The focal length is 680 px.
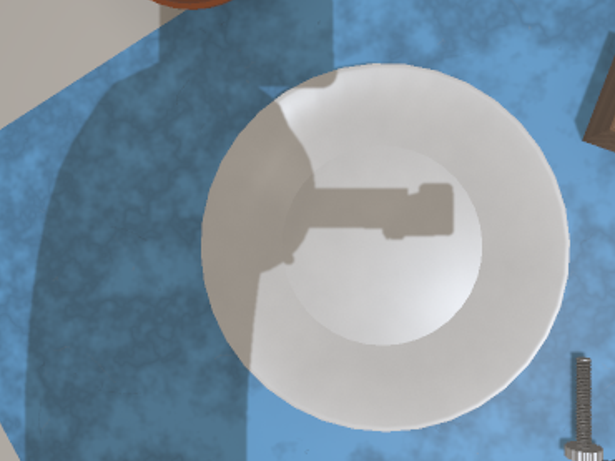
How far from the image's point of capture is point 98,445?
40.9 cm

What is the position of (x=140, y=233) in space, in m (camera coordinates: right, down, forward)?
(-0.098, 0.002, 0.403)

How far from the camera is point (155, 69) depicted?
0.400 metres

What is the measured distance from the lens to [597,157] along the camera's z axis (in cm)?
36.8

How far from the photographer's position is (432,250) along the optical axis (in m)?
0.377

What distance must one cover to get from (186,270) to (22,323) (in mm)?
106

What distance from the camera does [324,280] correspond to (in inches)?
15.16

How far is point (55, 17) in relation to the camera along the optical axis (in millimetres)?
408

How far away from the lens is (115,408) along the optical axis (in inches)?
16.01

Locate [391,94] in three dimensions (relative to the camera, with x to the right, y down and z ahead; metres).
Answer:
(0.045, -0.074, 0.366)

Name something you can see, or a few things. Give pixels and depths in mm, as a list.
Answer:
- bolt (584, 420): 360 mm
- plate (384, 247): 380 mm

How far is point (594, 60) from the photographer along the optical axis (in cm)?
36.7
